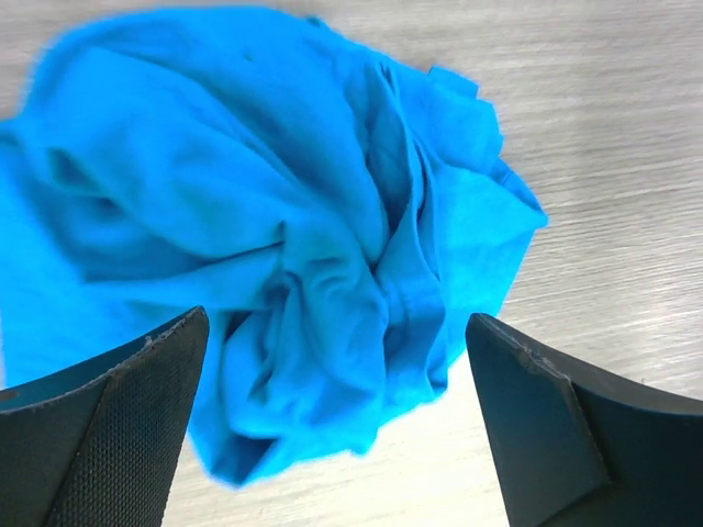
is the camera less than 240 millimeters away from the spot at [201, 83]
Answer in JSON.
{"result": true}
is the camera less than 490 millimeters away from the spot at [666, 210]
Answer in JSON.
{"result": true}
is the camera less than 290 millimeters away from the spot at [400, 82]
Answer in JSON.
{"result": true}
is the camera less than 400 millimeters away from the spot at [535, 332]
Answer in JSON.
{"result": true}
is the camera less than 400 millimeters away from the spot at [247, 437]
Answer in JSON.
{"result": true}
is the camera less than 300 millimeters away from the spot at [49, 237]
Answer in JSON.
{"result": true}
